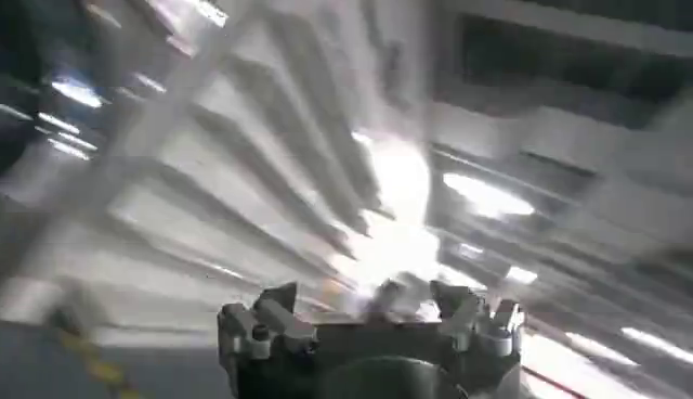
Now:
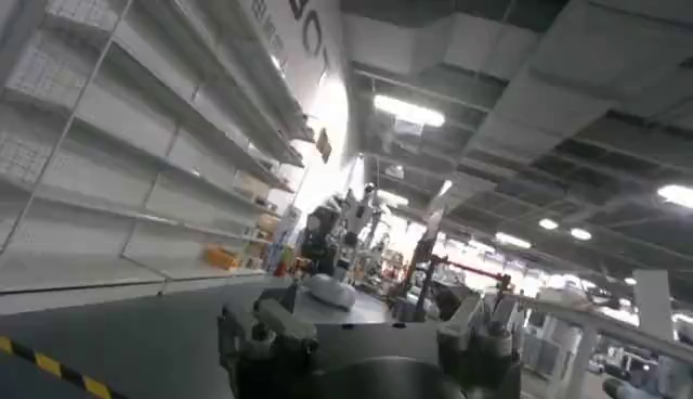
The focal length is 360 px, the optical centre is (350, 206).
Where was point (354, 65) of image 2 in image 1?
[434, 146]
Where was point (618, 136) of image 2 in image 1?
out of view
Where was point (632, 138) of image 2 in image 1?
out of view
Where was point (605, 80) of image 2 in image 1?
out of view
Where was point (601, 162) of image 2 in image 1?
out of view
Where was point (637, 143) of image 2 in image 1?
out of view
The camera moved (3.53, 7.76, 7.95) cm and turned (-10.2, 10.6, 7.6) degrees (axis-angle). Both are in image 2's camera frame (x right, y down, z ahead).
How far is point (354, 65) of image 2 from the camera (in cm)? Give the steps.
In image 1: (434, 146)
Lens distortion: small
Corrected for the turn = (434, 146) rotated by (10.2, -10.6, -7.6) degrees = (355, 73)
Parallax in y = 73 − 65 = 8 px, too small to triangulate
Estimated depth ≈ 565.9 cm
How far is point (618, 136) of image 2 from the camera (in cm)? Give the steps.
In image 1: out of view, so can't triangulate
Estimated depth ≈ 437.6 cm
